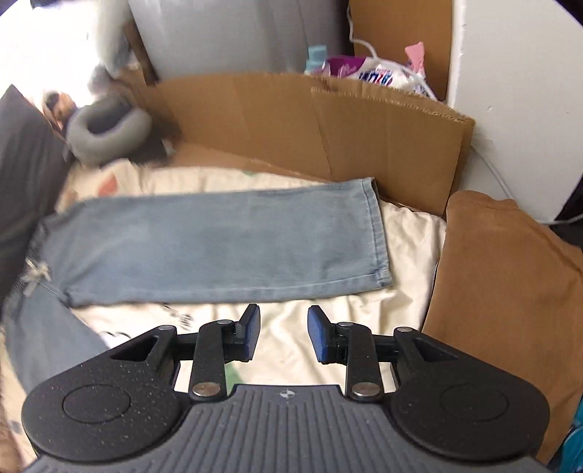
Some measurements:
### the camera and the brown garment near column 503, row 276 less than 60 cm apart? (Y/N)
Y.

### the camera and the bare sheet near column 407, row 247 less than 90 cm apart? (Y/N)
Y.

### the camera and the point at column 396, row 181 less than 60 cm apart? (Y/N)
Y.

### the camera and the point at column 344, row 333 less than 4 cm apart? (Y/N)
N.

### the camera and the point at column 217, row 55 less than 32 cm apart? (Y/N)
N.

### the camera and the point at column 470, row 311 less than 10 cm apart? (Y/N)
N.

